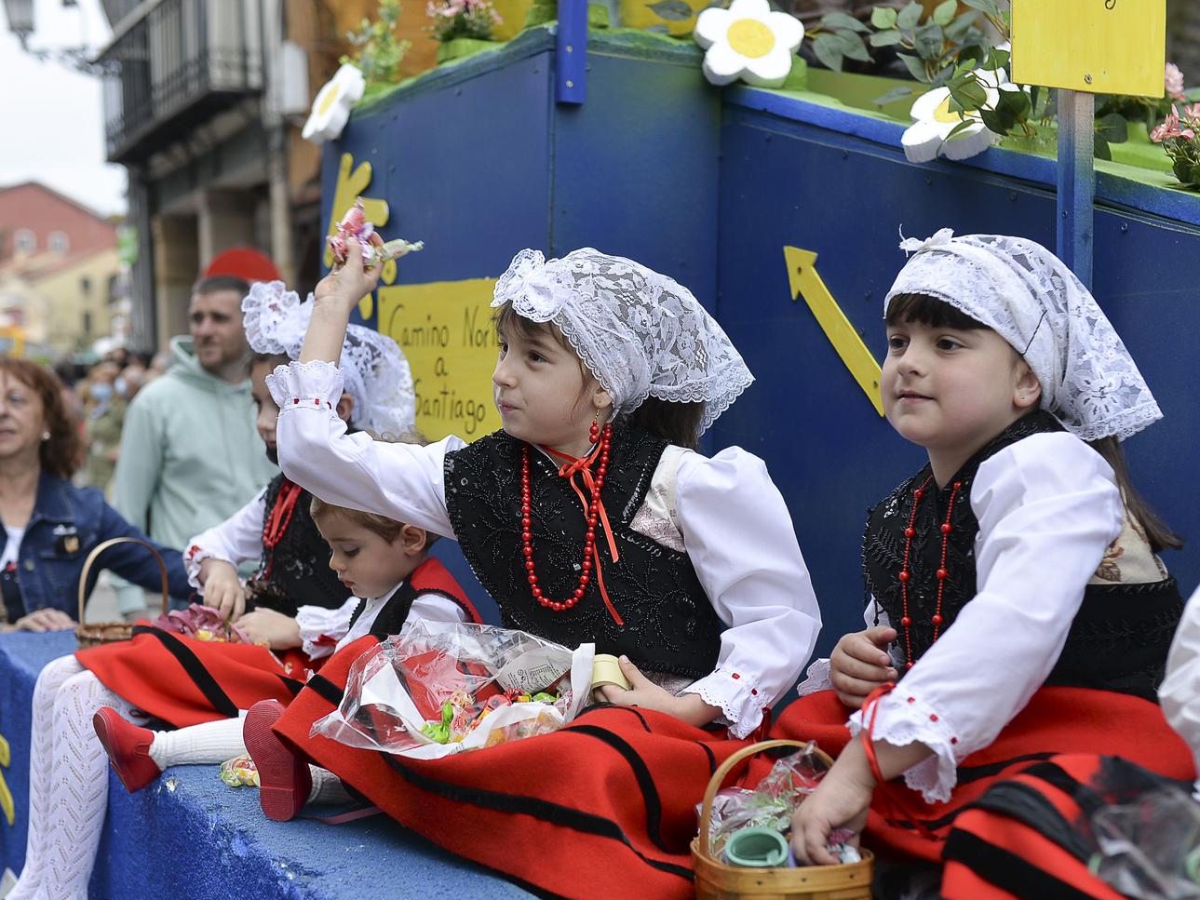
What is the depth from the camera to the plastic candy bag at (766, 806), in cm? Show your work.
Opposite edges: (790, 742), (713, 856)
Real size across the view ~ 19.6 cm
Apparent size = sqrt((790 - 713)**2 + (856 - 742)**2) = 138 px
Focal length ~ 1490 px
Distance from the camera = focal length * real size / apparent size = 1490 * 19.6 / 138 = 211.6 cm
